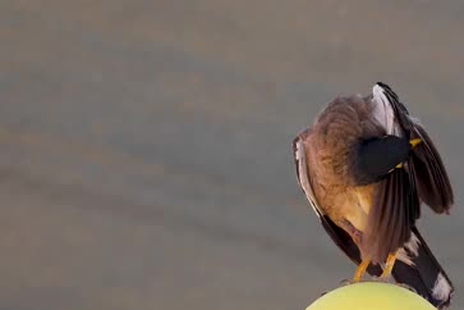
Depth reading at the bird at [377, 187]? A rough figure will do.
1.3 m
